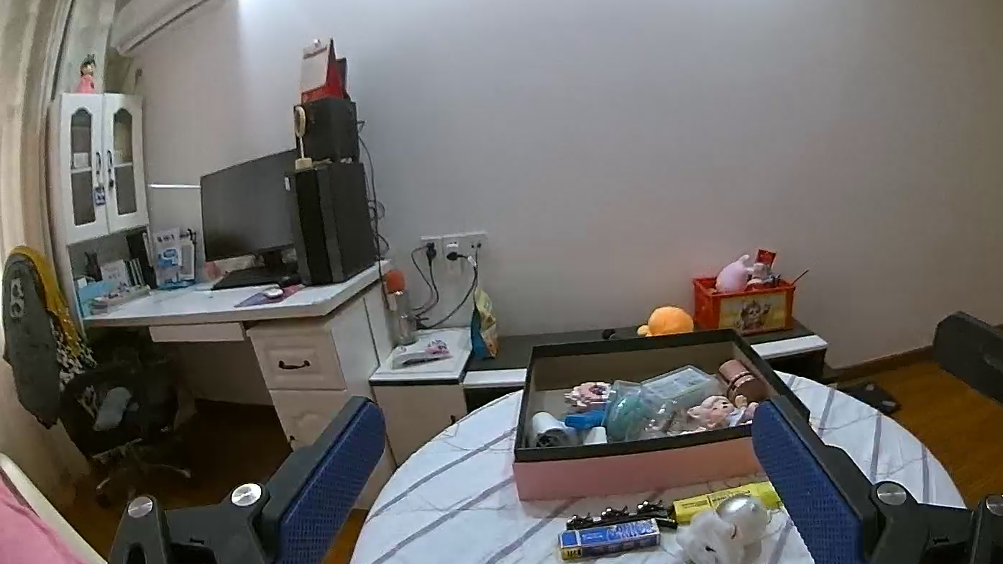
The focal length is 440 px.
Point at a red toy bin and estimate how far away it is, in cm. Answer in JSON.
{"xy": [744, 301], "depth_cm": 138.2}
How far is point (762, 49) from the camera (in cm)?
141.0
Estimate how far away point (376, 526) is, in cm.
32.4
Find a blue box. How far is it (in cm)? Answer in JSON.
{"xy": [610, 539], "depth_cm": 29.7}
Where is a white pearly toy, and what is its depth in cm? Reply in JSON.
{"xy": [722, 535], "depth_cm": 25.4}
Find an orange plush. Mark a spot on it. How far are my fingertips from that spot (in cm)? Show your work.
Where the fingertips would meet: pixel (563, 386), depth: about 13.1 cm
Orange plush: pixel (668, 321), depth: about 131.9 cm
Forward = object depth - fingertip depth = 131.9 - 13.1 = 118.8 cm
Right of the fingertips: about 31.6 cm
Down from the fingertips: about 11.7 cm
Distance = sqrt(forward^2 + right^2 + down^2) = sqrt(118.8^2 + 31.6^2 + 11.7^2) = 123.5 cm
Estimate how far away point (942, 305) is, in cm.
164.2
